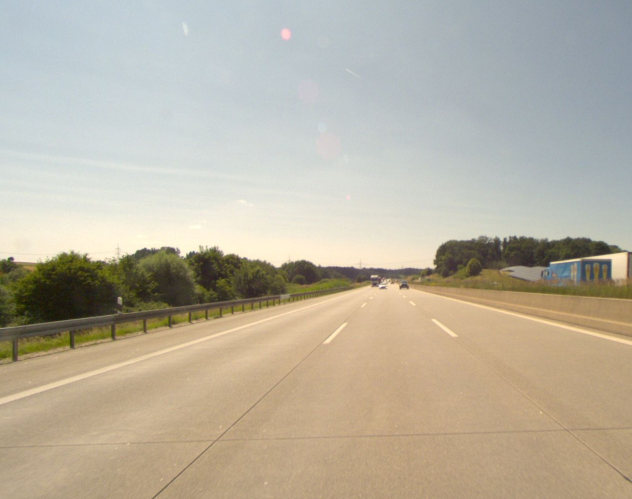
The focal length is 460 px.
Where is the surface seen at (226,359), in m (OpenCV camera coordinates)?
(-1.99, 2.58, 10.89)

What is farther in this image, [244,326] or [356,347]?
[244,326]

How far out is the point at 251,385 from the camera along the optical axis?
25.7ft

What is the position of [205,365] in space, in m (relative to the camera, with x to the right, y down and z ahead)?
(-2.31, 2.54, 10.20)

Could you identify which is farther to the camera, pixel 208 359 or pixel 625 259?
pixel 625 259

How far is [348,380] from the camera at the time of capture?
7700 millimetres

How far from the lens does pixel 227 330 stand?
17939 millimetres

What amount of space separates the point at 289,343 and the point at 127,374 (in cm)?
468

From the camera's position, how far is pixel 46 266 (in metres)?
49.6

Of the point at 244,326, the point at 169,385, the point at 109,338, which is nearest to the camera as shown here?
the point at 169,385

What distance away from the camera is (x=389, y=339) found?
1293cm

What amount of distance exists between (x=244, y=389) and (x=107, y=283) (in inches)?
1890

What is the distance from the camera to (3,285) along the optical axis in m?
65.9

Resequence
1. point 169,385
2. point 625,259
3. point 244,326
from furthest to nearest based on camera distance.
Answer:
1. point 625,259
2. point 244,326
3. point 169,385

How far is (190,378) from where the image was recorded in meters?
8.90

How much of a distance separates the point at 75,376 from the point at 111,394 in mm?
2471

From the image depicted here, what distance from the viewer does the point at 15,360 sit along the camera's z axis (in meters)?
12.3

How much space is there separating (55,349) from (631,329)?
16085mm

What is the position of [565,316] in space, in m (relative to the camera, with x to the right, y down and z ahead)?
(8.58, 2.24, 14.28)

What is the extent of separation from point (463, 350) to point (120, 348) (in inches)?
390

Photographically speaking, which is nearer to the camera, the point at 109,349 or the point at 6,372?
the point at 6,372

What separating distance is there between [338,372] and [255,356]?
327 cm

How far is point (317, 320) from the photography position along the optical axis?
68.3 ft
